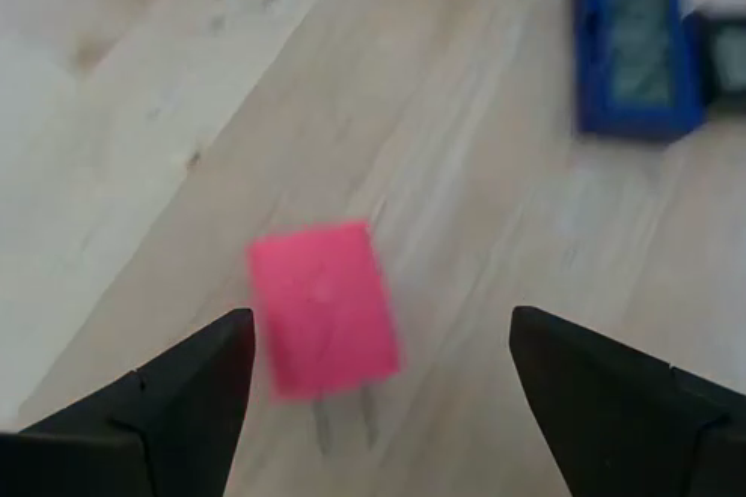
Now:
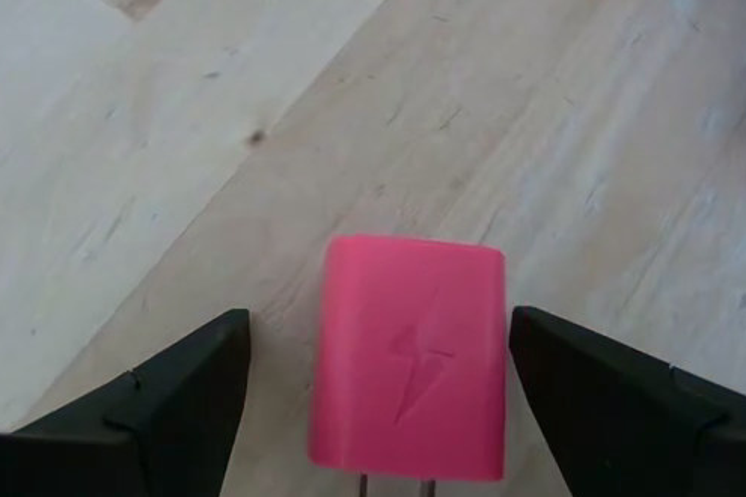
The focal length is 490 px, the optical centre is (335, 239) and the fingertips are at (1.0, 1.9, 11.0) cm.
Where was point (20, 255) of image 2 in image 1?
[8, 272]
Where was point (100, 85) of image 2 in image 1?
[60, 129]
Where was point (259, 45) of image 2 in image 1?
[190, 86]
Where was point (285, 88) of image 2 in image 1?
[215, 117]
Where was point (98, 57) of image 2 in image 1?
[57, 107]
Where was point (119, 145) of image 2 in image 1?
[82, 176]
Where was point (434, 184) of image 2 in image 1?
[338, 183]
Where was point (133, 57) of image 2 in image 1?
[86, 104]
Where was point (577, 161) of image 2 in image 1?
[443, 157]
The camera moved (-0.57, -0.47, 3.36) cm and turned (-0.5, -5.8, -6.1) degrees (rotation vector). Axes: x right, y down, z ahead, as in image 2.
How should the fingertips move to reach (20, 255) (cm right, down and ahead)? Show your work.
Match in image 1: (8, 272)
Lens distortion: small
With the camera's turn undone = (8, 272) rotated by (0.5, 5.8, 6.1) degrees = (74, 236)
Parallax in x = 74 - 20 = 54 px
Pixels from centre = 74 - 335 = -261 px
Depth = (focal length * move right - pixels from centre * move ahead) / parallax = (490 * (-0.57) - (-261) * 3.36) / 54 = (-279.3 - (-876.96)) / 54 = 597.66 / 54 = 11.1 cm
Right of the camera = (x - centre x) * depth / focal length = (20 - 335) * 11.1 / 490 = -7.1 cm
Down from the camera = (y - centre y) * depth / focal length = (255 - 239) * 11.1 / 490 = 0.4 cm
From the fingertips = (right, down, depth) - fingertips = (-7.1, 0.4, 11.1) - (1.0, 1.9, 11.0) = (-8.1, -1.5, 0.1) cm
Would closing now pinch that exact spot? no
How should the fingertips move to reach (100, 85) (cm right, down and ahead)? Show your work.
Match in image 1: (60, 129)
Lens distortion: small
With the camera's turn undone = (60, 129) rotated by (0.5, 5.8, 6.1) degrees = (134, 105)
Parallax in x = 134 - 100 = 34 px
Pixels from centre = 134 - 335 = -201 px
Depth = (focal length * move right - pixels from centre * move ahead) / parallax = (490 * (-0.57) - (-201) * 3.36) / 34 = (-279.3 - (-675.36)) / 34 = 396.06 / 34 = 11.6 cm
Right of the camera = (x - centre x) * depth / focal length = (100 - 335) * 11.6 / 490 = -5.6 cm
Down from the camera = (y - centre y) * depth / focal length = (85 - 239) * 11.6 / 490 = -3.6 cm
From the fingertips = (right, down, depth) - fingertips = (-5.6, -3.6, 11.6) - (1.0, 1.9, 11.0) = (-6.6, -5.5, 0.6) cm
Would closing now pinch that exact spot? no
